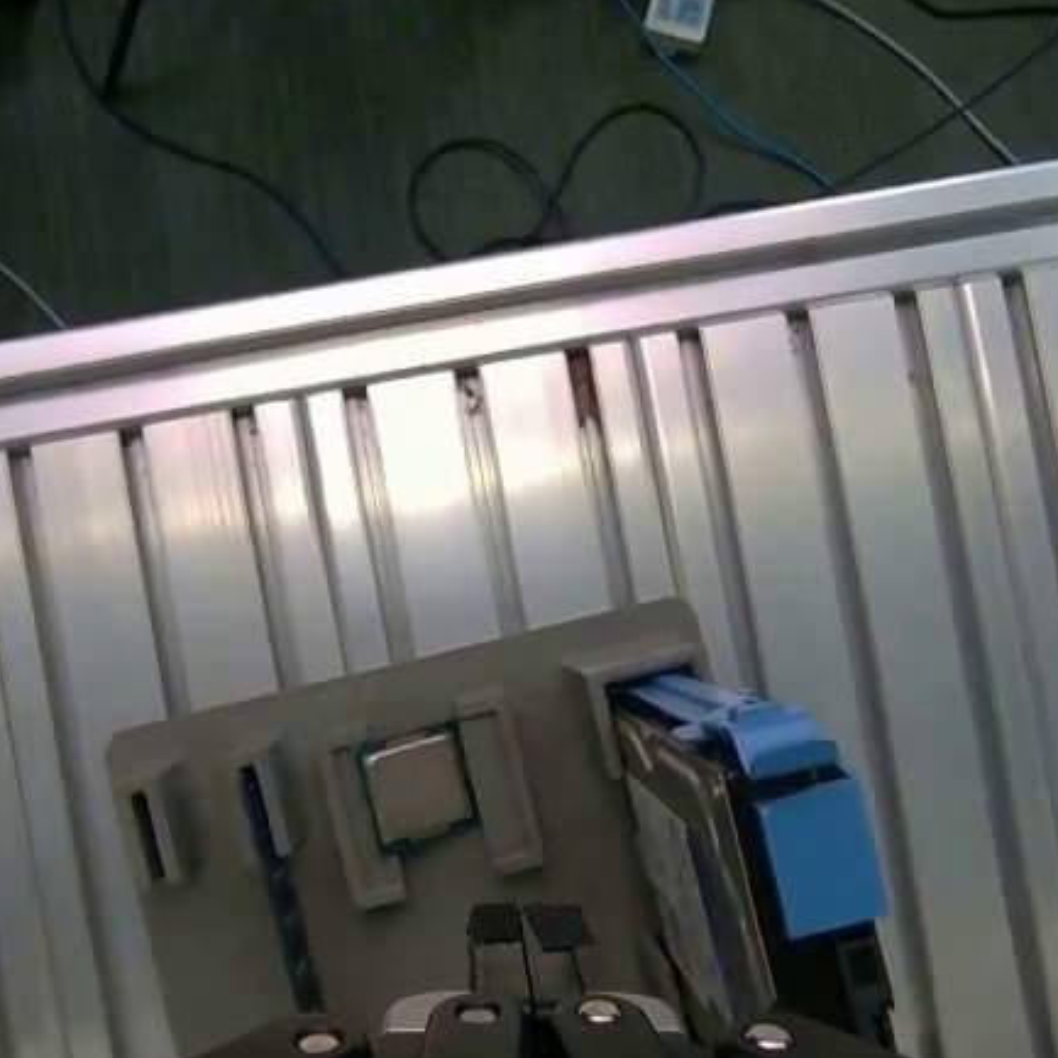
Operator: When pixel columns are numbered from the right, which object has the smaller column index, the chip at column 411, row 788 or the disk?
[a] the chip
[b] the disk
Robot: b
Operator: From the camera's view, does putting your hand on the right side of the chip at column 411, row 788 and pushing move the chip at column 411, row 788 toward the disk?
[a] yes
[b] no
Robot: b
